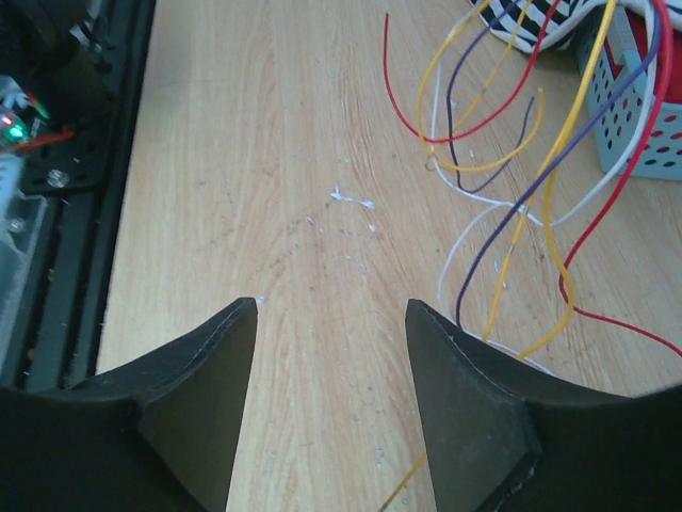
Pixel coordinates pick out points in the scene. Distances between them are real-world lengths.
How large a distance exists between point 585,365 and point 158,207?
0.352 m

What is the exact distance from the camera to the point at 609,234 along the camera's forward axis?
342 millimetres

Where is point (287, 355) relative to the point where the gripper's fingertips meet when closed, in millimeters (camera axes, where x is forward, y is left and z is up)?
(142, 33, -50)

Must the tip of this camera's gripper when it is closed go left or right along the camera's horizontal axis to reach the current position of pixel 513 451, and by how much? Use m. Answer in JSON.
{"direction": "right", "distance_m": 0.031}

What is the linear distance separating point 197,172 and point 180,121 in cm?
7.2

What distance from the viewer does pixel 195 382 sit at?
84 millimetres

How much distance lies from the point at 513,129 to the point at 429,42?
0.153 metres

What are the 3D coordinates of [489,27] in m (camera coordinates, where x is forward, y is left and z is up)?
(0.469, -0.166, 0.261)

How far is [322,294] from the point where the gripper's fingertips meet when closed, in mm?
166

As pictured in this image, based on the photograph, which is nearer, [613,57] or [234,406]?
[234,406]

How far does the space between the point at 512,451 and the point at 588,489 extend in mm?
13

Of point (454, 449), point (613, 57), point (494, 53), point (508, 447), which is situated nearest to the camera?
point (508, 447)

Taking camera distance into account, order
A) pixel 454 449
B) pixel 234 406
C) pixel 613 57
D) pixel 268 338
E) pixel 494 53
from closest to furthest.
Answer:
pixel 454 449
pixel 234 406
pixel 268 338
pixel 613 57
pixel 494 53

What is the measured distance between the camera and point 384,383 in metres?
0.282

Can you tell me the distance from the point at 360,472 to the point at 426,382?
0.168 metres

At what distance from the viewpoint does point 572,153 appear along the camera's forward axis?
386mm

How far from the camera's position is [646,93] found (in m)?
0.296

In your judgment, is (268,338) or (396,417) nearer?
(396,417)

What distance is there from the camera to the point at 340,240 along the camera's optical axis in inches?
13.31

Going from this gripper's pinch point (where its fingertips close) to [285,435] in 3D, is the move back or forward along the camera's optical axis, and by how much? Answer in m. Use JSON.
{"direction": "forward", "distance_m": 0.116}

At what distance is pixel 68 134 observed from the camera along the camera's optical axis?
36.9cm

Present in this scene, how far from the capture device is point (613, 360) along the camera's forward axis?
29.0 centimetres

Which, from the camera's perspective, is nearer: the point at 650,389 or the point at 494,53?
the point at 650,389

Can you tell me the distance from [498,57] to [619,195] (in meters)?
0.204

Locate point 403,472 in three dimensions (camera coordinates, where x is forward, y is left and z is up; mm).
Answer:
(255, -37, -131)

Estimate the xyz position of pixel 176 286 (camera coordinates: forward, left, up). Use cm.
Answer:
(31.7, 12.7, -2.1)

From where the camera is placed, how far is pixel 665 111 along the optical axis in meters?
0.301
